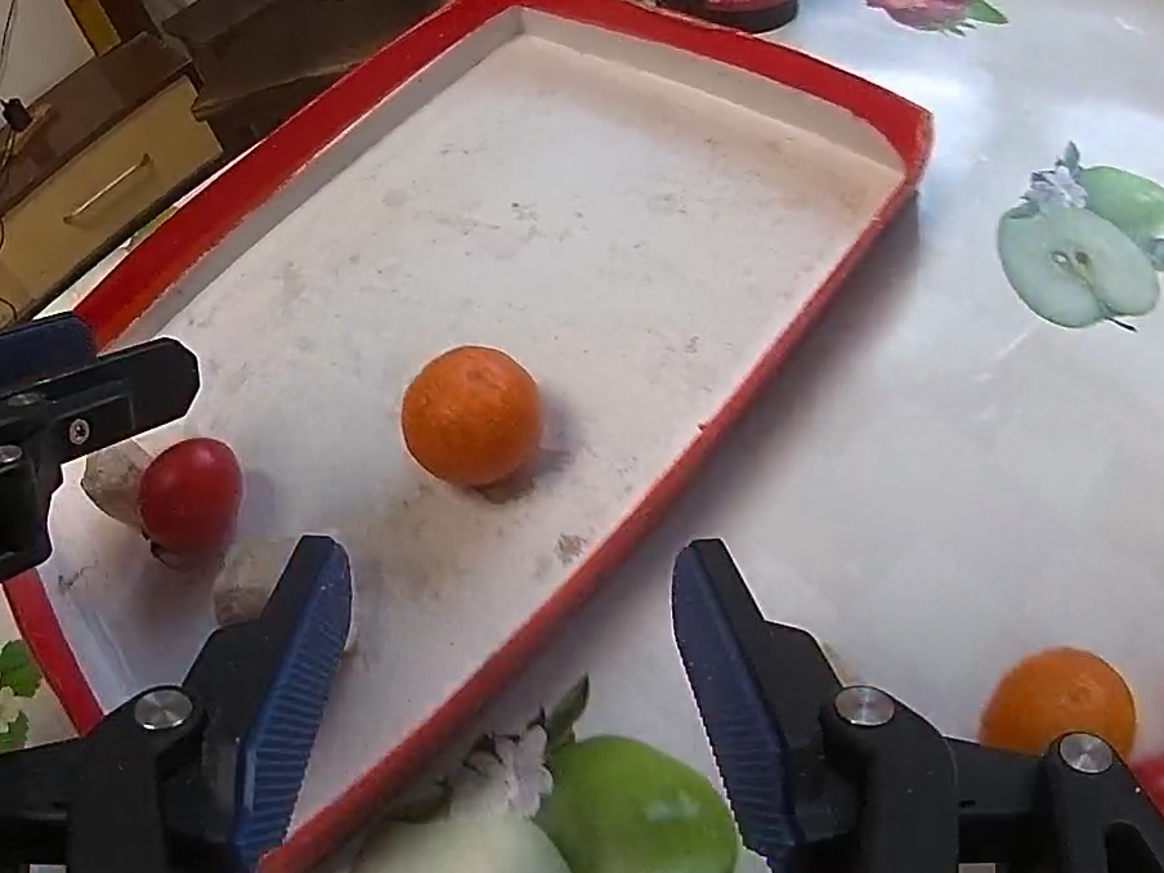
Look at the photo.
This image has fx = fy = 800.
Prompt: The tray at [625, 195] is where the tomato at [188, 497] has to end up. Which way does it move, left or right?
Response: Right

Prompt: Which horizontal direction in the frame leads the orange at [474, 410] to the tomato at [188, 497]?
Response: Left

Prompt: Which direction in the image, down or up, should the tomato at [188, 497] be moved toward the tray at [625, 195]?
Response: Up

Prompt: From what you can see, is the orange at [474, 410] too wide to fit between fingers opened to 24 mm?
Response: Yes

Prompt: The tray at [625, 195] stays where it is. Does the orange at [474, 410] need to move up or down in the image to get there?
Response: Up

